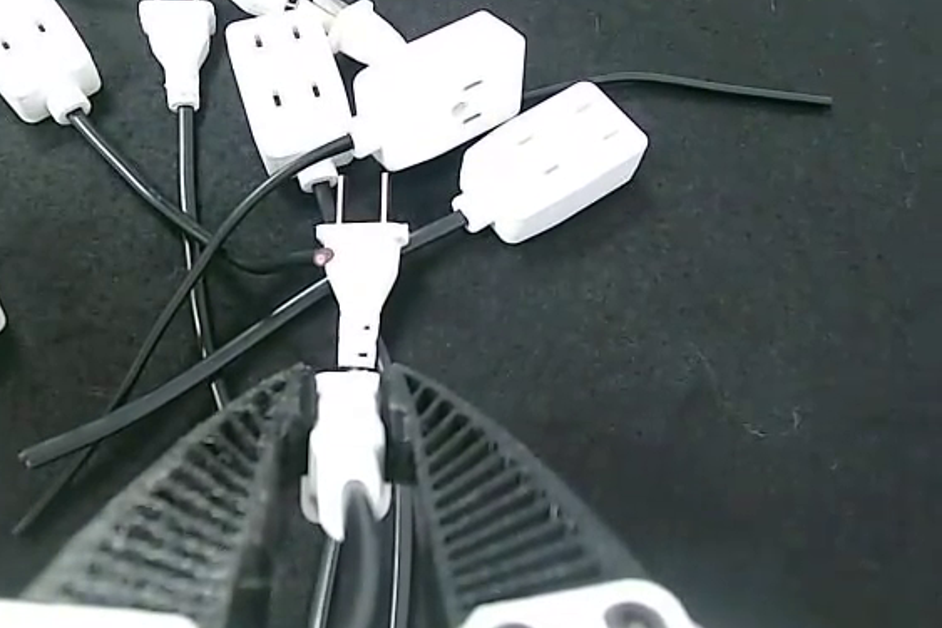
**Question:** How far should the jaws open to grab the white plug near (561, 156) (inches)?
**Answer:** About 1.3 in

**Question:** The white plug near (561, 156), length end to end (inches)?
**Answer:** About 2.1 in

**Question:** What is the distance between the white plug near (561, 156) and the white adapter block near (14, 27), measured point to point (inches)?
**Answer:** About 6.7 in

